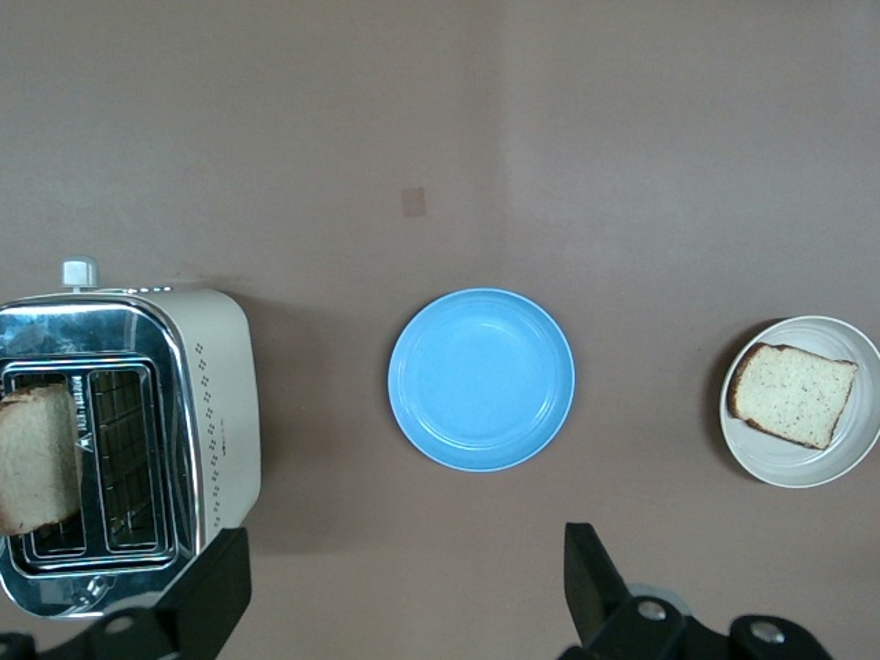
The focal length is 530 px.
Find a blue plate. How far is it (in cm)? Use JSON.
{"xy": [481, 374], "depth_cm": 58.2}
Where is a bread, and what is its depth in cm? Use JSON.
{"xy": [789, 392], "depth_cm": 59.3}
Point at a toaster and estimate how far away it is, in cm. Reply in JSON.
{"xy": [154, 360], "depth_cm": 38.7}
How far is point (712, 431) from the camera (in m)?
0.61
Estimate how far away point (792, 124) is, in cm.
57.8
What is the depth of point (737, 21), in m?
0.56
